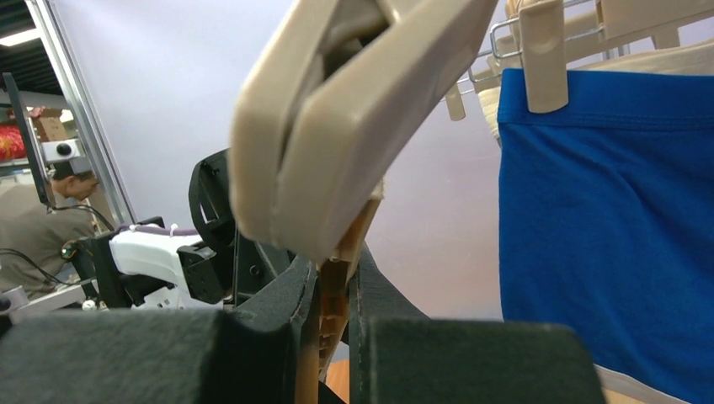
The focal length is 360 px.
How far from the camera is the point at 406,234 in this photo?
0.765 meters

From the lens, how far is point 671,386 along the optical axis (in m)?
0.209

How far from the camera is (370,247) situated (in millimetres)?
772

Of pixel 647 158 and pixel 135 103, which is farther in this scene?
pixel 135 103

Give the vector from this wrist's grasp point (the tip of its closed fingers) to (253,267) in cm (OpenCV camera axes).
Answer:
(-5.7, 2.3, 8.1)

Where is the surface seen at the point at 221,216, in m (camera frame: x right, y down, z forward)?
(-0.117, 0.015, 0.321)

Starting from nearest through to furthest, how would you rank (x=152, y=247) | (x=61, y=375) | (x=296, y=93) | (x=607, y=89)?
(x=61, y=375), (x=296, y=93), (x=607, y=89), (x=152, y=247)

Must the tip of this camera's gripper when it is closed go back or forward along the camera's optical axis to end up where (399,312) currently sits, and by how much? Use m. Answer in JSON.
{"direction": "back", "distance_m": 0.066}

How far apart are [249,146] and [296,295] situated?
0.042m

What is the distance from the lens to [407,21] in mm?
67

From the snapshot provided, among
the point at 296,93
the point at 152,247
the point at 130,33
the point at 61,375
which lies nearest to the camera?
the point at 61,375

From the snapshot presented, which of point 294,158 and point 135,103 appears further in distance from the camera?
point 135,103

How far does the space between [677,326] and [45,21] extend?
39.36 inches

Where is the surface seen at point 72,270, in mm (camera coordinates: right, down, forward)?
(-1004, 253, 1281)

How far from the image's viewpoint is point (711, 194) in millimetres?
184

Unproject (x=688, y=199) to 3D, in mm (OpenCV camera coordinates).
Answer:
(176, 0, 189)

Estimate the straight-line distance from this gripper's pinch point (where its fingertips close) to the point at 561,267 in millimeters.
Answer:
148

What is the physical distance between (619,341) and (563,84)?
153 millimetres

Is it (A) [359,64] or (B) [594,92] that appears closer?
(A) [359,64]

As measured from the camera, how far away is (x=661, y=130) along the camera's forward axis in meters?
0.181

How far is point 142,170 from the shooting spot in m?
0.758

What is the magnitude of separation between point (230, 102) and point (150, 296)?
0.399 m

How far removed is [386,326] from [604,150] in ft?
0.706

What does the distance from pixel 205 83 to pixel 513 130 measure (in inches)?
26.50

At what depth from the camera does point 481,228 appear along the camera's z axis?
757mm

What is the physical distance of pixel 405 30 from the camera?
6.7 centimetres

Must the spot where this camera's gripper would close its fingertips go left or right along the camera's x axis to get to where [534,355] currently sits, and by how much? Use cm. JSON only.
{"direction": "right", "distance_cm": 2.2}
